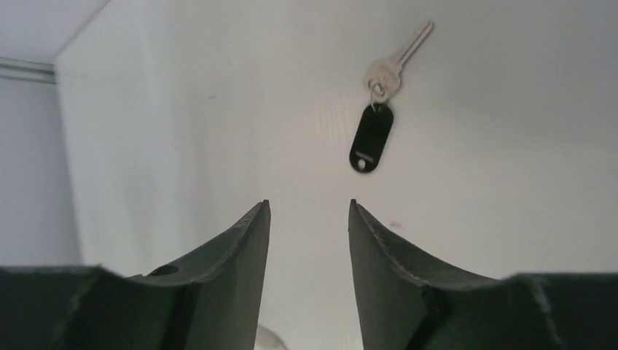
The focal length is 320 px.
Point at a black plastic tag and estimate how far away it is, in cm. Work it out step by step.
Pixel: (376, 119)
Edges: (359, 171), (382, 104)
Size in the image = √((382 - 359)² + (171 - 104)²) = 71 px
Actual size ≈ 4.7 cm
Distance from the camera = focal length · actual size / size in the image = 320 · 4.7 / 71 = 21.2 cm
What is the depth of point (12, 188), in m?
0.557
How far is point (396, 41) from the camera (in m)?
0.196
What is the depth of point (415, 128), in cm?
19.4
